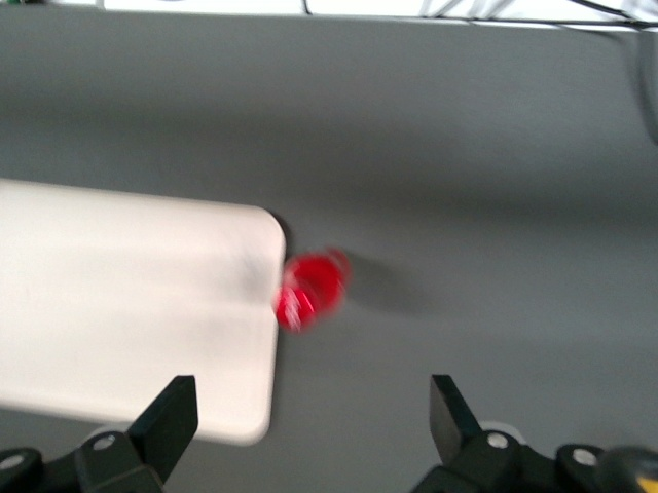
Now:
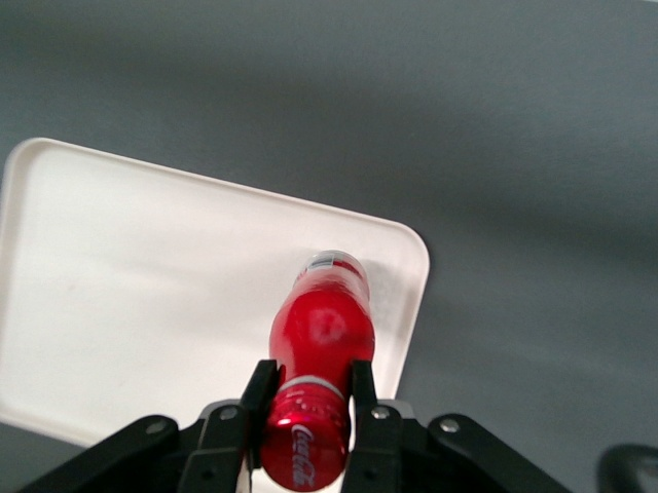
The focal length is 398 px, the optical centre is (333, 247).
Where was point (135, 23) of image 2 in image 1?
[43, 89]
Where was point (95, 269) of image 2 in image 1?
[40, 278]
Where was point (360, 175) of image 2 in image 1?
[222, 181]
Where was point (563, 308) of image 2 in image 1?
[385, 260]
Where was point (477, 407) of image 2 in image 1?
[334, 343]
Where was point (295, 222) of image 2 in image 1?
[181, 222]
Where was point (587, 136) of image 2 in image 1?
[381, 130]
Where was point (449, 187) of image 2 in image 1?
[288, 181]
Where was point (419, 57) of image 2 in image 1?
[252, 88]
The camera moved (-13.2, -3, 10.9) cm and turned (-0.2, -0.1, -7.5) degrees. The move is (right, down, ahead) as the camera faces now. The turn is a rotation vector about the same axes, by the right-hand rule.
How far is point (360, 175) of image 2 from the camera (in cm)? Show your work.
Match in image 1: (222, 181)
Lens distortion: small
Corrected for the turn = (222, 181) rotated by (0.2, 0.1, 7.5) degrees = (232, 166)
Disparity in x = 232 - 360 = -128 px
Pixels from centre = 232 - 333 = -101 px
Depth = (focal length · move right - pixels from centre · move ahead) / disparity = (398 · (-13.2) - (-101) · 10.9) / (-128) = (-5253.6 - (-1100.9)) / (-128) = -4152.7 / (-128) = 32.4 cm
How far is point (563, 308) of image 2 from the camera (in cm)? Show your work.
Match in image 1: (385, 260)
Lens distortion: small
Corrected for the turn = (385, 260) rotated by (0.2, 0.1, 7.5) degrees = (384, 265)
Disparity in x = 384 - 563 = -179 px
Pixels from centre = 384 - 333 = 51 px
Depth = (focal length · move right - pixels from centre · move ahead) / disparity = (398 · (-13.2) - 51 · 10.9) / (-179) = (-5253.6 - 555.9) / (-179) = -5809.5 / (-179) = 32.5 cm
